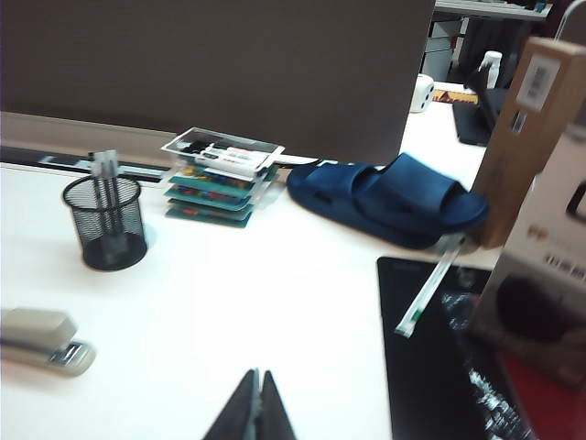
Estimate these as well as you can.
Is the stapler @ (42, 341) farther from the camera than point (211, 227)? Return a boolean.
false
Is point (57, 145) farther from the camera than the black mat @ (439, 366)? Return a boolean.
true
Is point (136, 155) farther from the camera than point (363, 416)? Return a boolean.
true
